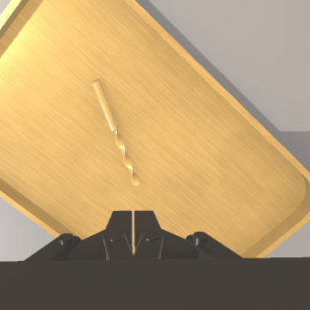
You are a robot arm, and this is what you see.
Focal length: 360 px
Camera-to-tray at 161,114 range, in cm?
About 23.3 cm

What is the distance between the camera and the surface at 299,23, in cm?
About 22.0 cm

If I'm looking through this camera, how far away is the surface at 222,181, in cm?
About 25.2 cm

